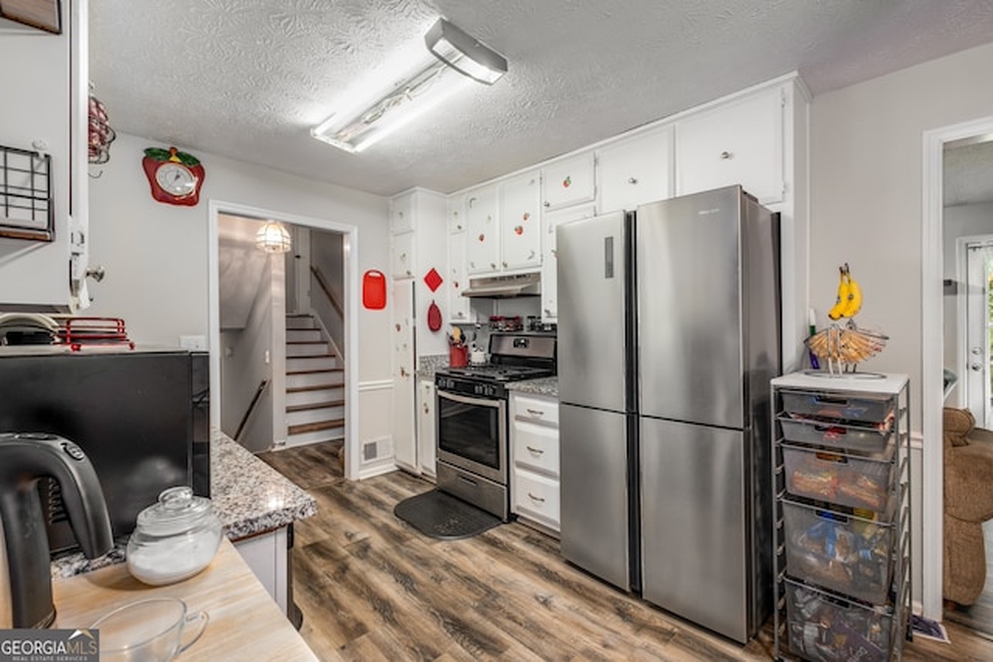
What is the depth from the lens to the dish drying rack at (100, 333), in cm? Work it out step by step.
Edge pixels: (57, 334), (127, 332)
True size across the line of sight: about 21.4 cm
Size in the image = sqrt((127 - 57)^2 + (334 - 332)^2) = 70 px
Focal length: about 430 px
Distance from the camera = focal length * true size / size in the image = 430 * 21.4 / 70 = 131.5 cm
